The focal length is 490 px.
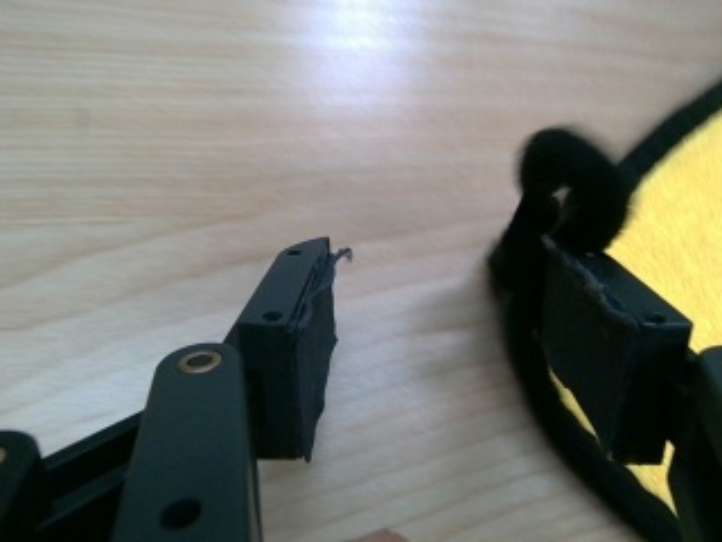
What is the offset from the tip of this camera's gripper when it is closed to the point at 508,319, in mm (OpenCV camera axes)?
(22, 11, 15)

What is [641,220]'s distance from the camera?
0.150m

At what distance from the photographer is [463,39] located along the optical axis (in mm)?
181

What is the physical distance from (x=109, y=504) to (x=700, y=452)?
78 millimetres

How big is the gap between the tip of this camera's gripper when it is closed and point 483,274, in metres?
0.028

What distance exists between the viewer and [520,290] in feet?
0.406

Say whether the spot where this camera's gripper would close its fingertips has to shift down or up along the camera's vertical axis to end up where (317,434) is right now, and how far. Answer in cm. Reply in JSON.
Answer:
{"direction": "down", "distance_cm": 3.4}

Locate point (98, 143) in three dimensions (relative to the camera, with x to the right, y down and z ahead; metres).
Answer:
(-0.071, -0.035, 0.137)

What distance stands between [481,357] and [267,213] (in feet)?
0.222

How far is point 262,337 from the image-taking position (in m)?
0.073

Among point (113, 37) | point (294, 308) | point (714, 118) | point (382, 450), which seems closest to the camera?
point (294, 308)

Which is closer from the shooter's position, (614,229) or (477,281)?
(614,229)

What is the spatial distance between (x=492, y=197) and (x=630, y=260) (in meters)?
0.045

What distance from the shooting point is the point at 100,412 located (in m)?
0.105

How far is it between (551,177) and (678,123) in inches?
4.89

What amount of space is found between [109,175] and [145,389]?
0.060 metres

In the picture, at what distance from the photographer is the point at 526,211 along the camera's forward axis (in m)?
0.100

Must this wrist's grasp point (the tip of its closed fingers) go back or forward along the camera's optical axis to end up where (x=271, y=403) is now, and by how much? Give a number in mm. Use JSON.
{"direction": "back", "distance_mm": 35}

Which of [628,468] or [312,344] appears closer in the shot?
[312,344]

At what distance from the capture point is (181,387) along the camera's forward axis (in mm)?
66

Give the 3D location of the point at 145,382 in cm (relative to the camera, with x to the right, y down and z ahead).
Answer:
(-4.6, 2.4, 10.9)

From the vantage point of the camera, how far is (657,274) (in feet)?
0.463

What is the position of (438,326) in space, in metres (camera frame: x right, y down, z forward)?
(0.020, 0.014, 0.124)

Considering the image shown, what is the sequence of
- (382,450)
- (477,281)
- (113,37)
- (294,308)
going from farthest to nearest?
(113,37) → (477,281) → (382,450) → (294,308)

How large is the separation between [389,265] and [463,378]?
0.115 ft

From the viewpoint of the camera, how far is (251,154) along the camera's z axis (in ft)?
0.467
